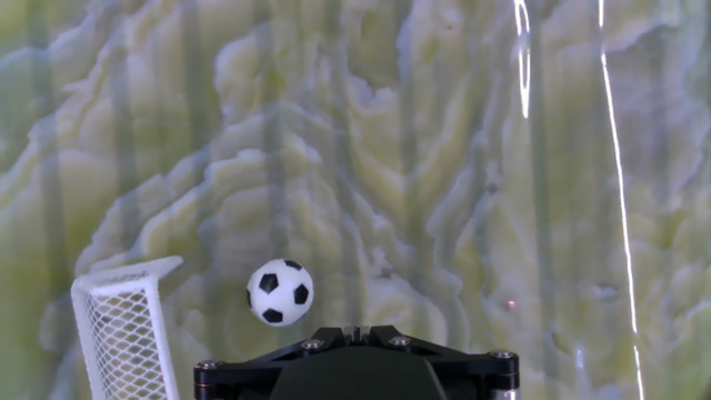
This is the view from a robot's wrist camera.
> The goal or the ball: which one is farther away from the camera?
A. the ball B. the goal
A
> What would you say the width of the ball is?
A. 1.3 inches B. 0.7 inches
A
